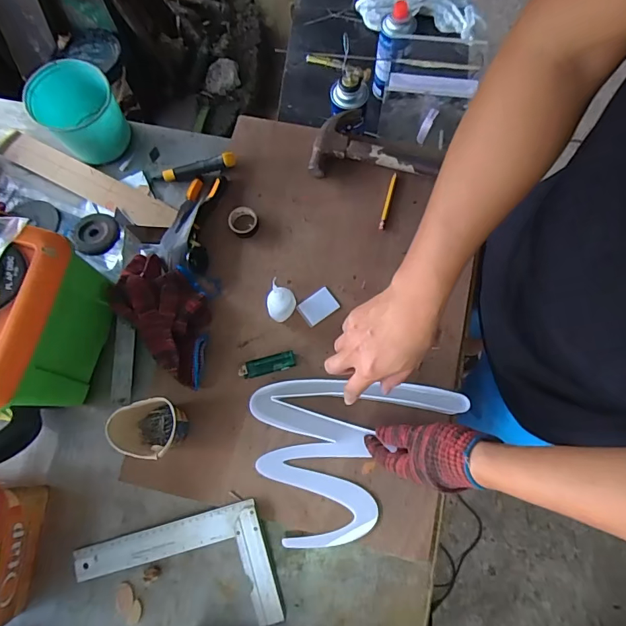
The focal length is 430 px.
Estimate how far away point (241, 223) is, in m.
0.66
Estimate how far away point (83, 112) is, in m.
0.64
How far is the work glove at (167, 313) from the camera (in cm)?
61.9
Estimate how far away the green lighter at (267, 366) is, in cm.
61.6
